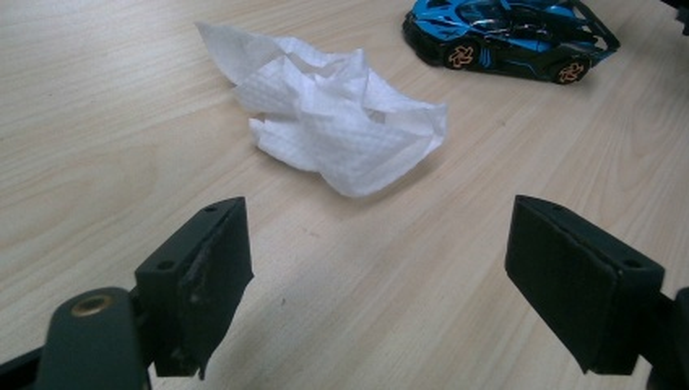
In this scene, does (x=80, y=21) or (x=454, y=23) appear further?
(x=454, y=23)

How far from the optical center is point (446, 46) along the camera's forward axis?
232 millimetres

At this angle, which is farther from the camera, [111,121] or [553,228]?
[111,121]

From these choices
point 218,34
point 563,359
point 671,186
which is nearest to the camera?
point 563,359

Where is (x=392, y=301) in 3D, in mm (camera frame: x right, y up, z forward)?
(20, -43, 145)

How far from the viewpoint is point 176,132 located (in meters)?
0.168

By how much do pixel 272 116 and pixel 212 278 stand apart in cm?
12.1

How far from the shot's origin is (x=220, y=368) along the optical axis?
11.9cm

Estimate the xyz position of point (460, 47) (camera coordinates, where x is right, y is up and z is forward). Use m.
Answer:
(0.077, 0.099, 0.235)

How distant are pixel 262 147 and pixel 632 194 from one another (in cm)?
22.1

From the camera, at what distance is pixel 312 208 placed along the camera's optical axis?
161mm

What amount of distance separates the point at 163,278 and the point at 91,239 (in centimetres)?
9.6

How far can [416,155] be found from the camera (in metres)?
0.168

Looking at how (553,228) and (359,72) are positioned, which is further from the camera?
(359,72)

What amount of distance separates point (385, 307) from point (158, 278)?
9.9cm

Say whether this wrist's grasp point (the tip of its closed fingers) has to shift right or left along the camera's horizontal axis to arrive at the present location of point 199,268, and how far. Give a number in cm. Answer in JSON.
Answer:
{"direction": "left", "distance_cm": 3.8}

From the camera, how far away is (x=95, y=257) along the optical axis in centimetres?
13.0

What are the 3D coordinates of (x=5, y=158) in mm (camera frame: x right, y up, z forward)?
(-139, 15, 143)

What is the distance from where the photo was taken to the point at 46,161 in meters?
0.146

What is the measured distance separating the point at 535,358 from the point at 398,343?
0.059 meters

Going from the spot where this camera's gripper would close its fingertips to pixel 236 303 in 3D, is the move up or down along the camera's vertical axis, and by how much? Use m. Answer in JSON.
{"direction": "down", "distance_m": 0.019}

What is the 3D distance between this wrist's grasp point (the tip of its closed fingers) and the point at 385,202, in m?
0.059

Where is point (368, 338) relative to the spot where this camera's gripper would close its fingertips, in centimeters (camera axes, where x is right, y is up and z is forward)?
(-0.1, -4.7, 2.1)

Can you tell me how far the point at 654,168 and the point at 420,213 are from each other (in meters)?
0.182

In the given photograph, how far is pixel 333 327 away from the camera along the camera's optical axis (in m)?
0.134

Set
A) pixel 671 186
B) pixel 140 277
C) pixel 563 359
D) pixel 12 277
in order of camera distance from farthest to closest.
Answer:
1. pixel 671 186
2. pixel 563 359
3. pixel 12 277
4. pixel 140 277

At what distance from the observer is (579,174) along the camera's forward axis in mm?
213
